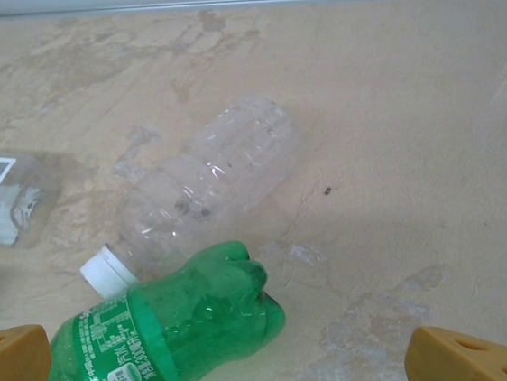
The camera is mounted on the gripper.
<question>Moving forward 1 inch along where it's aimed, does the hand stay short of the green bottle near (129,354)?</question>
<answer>yes</answer>
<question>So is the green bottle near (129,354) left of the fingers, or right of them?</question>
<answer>left</answer>
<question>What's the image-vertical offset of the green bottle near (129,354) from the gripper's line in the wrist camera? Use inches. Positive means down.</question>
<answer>+2.2</answer>
